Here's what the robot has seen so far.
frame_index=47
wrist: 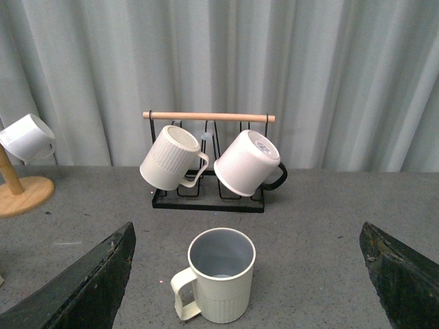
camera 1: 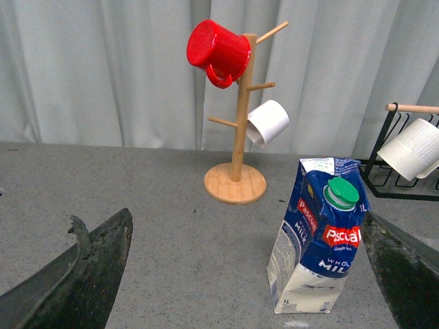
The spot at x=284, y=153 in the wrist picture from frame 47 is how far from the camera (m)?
0.716
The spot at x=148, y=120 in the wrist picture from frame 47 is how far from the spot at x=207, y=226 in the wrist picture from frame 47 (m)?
0.238
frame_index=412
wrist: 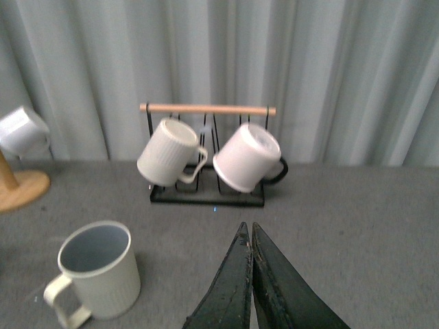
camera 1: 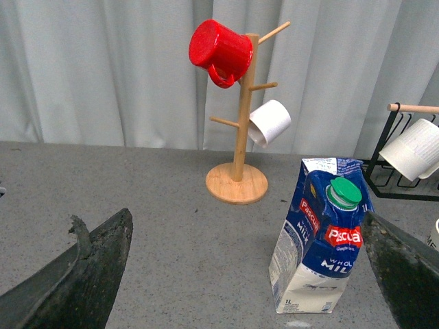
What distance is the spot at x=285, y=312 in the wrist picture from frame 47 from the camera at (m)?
0.365
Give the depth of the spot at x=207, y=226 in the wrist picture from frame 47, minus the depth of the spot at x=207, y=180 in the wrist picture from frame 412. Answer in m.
-0.095
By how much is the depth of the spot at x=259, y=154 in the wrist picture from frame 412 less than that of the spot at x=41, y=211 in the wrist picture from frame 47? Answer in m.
0.108
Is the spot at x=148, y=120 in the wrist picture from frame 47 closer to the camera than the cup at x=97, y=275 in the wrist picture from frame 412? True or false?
False.
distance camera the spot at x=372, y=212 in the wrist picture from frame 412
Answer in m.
0.523
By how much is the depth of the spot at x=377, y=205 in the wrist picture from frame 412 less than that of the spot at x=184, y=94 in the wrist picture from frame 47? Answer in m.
0.089
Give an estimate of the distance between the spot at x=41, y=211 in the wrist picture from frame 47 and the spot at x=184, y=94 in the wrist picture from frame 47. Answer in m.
0.389
